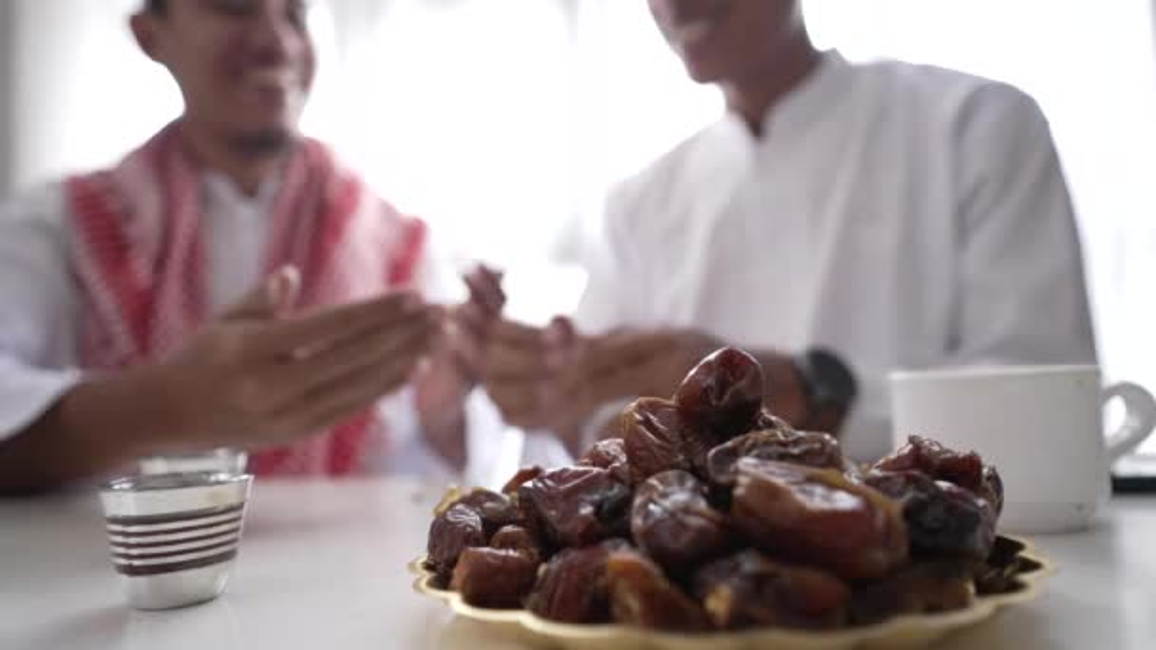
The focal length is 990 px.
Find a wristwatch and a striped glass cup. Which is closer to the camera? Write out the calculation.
Wristwatch: at (826, 388), depth ≈ 64.7 cm
Striped glass cup: at (175, 535), depth ≈ 35.3 cm
Comparison: 35.3 < 64.7
Closer: striped glass cup
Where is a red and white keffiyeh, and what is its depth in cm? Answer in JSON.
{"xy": [173, 280], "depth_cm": 87.7}
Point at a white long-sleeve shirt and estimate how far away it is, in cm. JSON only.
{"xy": [856, 232], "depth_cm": 78.2}
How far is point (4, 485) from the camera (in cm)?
72.1
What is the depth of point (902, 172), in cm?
77.2
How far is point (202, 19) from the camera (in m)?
0.847
